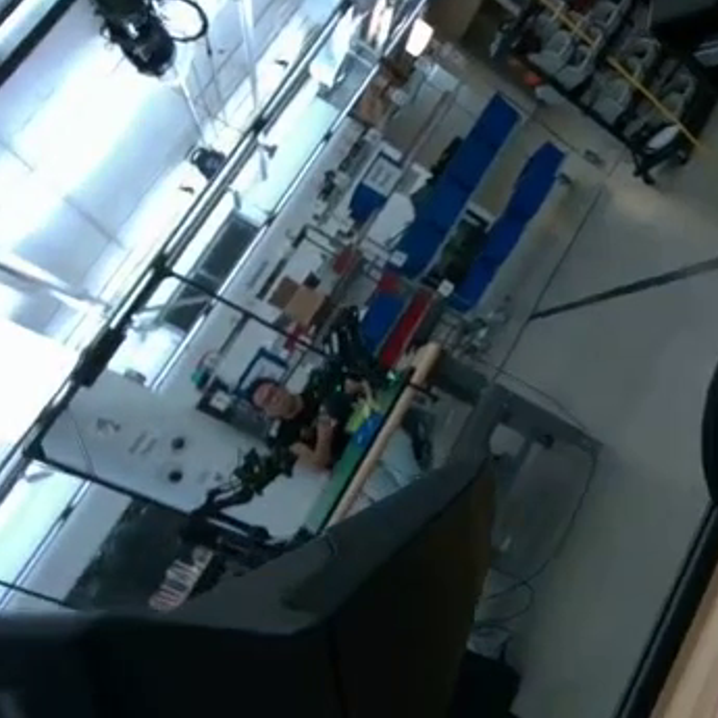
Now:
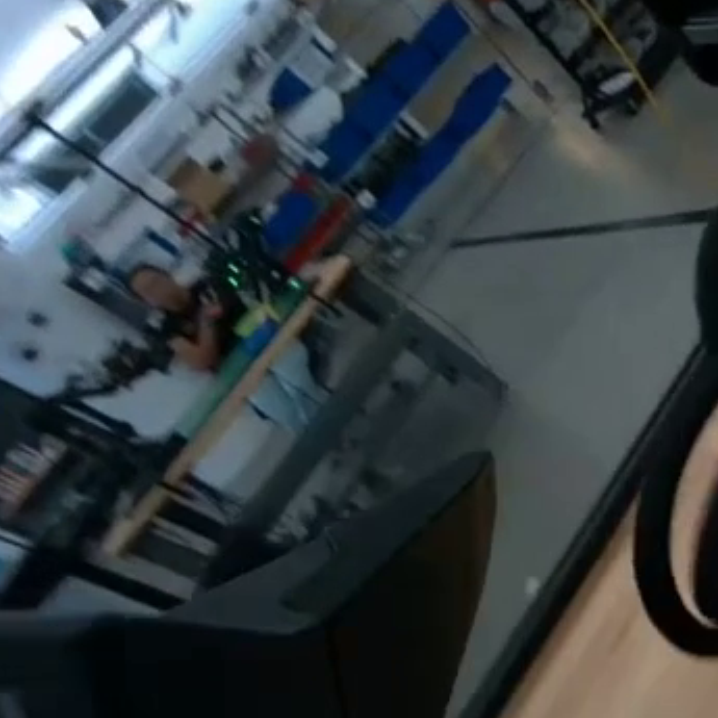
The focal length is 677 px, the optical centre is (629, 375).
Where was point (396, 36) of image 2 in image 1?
[454, 135]
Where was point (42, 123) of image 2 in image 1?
[169, 272]
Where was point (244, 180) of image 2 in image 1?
[336, 289]
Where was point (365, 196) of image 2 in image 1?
[444, 286]
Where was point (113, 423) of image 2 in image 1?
[250, 529]
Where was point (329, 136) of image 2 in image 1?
[405, 236]
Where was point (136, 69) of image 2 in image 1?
[236, 209]
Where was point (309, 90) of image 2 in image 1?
[382, 198]
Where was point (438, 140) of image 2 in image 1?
[503, 222]
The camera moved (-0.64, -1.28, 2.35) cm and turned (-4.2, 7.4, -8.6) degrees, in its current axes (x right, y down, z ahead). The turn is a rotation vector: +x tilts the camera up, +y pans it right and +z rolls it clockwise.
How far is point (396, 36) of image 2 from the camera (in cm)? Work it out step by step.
Same point in image 1: (454, 135)
Lens distortion: small
With the camera's turn undone = (454, 135) rotated by (4.2, -7.4, 8.6) degrees = (395, 34)
Shift in y = 34 - 36 = -2 px, too small to triangulate
Depth ~ 437.8 cm
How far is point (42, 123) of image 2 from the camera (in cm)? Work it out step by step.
Same point in image 1: (169, 272)
Lens distortion: too large to triangulate
Depth ~ 388.9 cm
